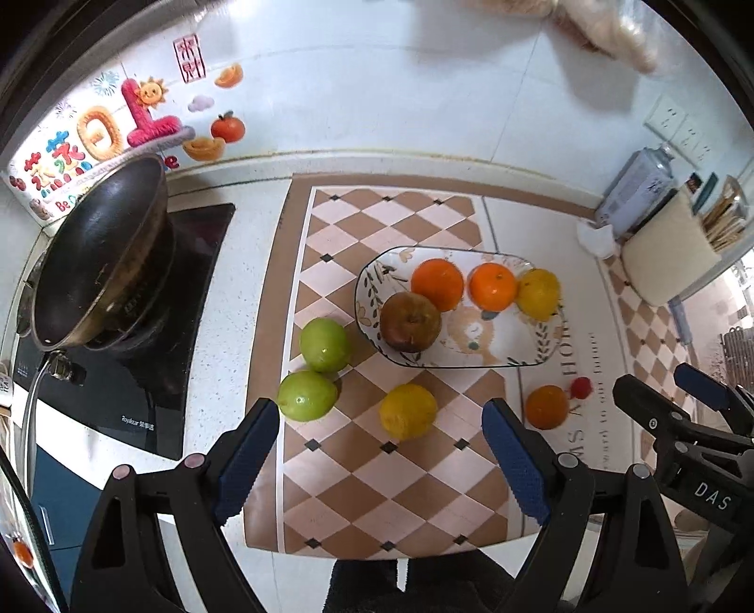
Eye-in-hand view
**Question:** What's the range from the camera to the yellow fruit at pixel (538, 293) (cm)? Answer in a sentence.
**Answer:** The yellow fruit at pixel (538, 293) has a depth from the camera of 31.0 centimetres.

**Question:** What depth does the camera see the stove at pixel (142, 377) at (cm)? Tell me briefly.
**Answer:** The depth of the stove at pixel (142, 377) is 29.5 centimetres.

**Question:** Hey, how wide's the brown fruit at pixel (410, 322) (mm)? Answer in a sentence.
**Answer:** To grasp the brown fruit at pixel (410, 322), the gripper must open about 62 millimetres.

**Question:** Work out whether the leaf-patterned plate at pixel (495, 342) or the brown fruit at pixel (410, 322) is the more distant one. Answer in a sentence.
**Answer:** Seen from the camera, of the leaf-patterned plate at pixel (495, 342) and the brown fruit at pixel (410, 322) the further one is the leaf-patterned plate.

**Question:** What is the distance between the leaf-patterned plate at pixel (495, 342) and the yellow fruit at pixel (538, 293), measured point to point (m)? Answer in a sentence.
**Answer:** The yellow fruit at pixel (538, 293) lies at a distance from the leaf-patterned plate at pixel (495, 342) of about 0.082 metres.

